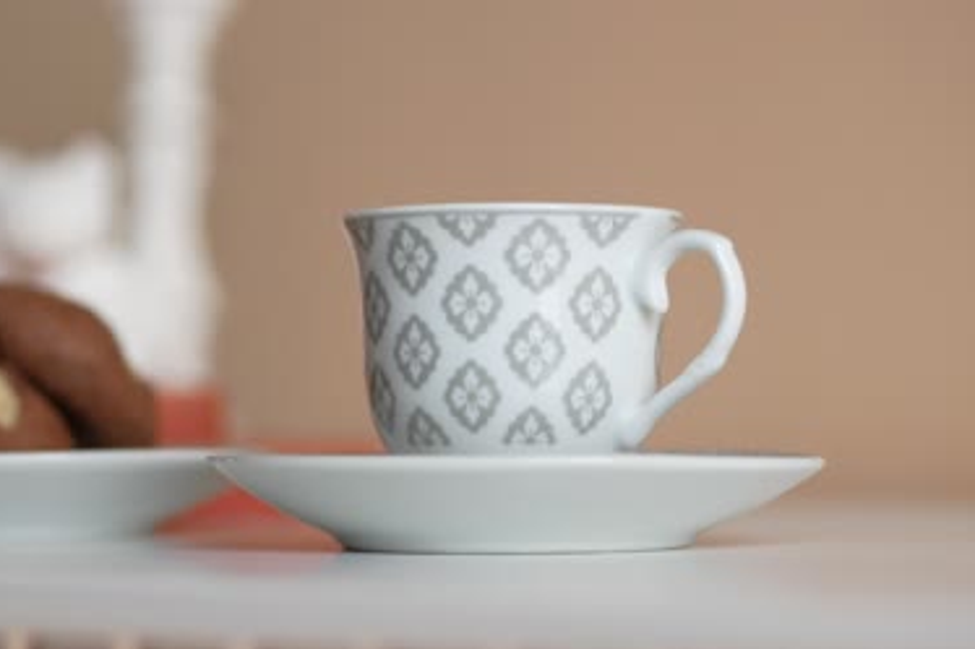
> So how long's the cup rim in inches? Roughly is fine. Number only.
3
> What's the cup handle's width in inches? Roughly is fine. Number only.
1
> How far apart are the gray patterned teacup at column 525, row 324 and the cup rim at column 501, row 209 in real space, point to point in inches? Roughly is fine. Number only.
1
